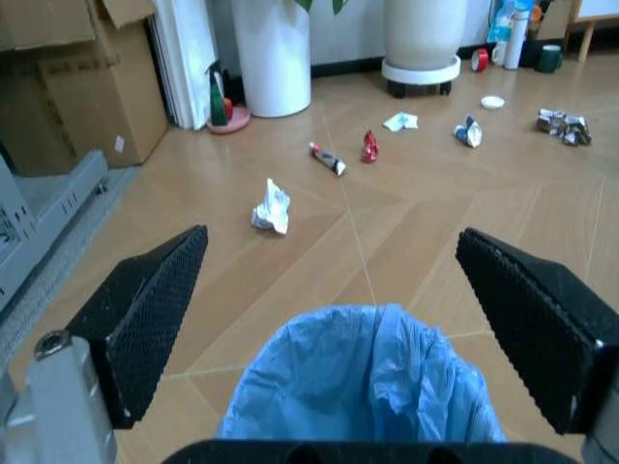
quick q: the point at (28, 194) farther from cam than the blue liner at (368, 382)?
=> yes
